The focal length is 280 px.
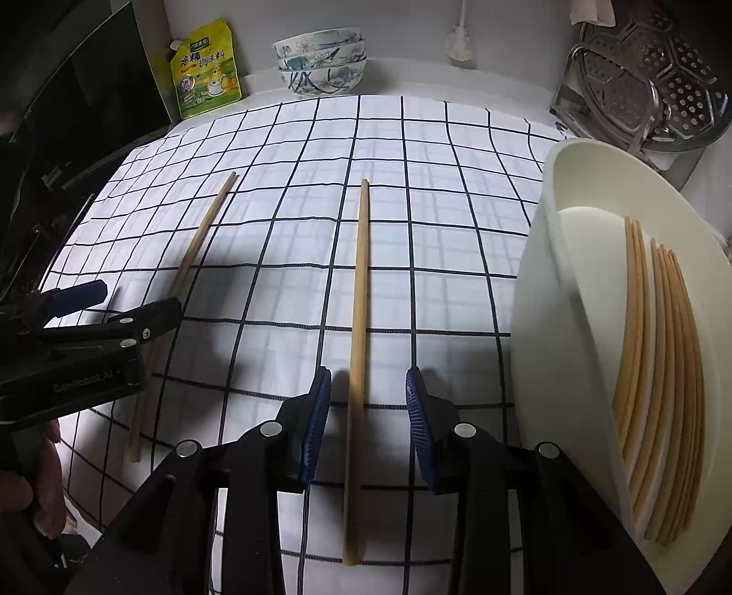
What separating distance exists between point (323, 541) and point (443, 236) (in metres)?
0.184

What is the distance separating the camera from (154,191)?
0.722ft

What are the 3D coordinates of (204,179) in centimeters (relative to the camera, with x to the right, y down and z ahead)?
(-15.8, -12.8, 21.7)

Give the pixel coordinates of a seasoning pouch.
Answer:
(206, 69)

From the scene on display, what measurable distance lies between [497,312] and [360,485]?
115mm

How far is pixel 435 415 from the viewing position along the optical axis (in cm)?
8.6

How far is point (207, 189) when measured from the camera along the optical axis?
0.209 meters

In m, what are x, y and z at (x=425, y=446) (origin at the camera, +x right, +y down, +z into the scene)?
(0.018, 0.041, 0.078)

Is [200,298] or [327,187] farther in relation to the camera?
[327,187]

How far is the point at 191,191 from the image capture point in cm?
21.0

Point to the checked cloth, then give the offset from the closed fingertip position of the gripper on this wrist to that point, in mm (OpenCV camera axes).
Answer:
(458, 284), offset (51, -52, 27)

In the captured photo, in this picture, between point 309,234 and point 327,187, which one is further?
point 327,187

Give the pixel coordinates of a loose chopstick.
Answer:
(357,366)

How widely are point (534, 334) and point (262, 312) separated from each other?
0.134m

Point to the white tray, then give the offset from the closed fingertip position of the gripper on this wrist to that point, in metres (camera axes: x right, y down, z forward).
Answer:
[540, 293], offset (0.058, -0.043, -0.046)

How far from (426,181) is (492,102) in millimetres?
284

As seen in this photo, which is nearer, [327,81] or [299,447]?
[299,447]

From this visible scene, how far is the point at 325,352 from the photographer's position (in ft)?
0.456

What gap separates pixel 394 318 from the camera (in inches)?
5.79

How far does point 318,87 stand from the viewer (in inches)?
10.07

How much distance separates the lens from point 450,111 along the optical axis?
23.3 cm
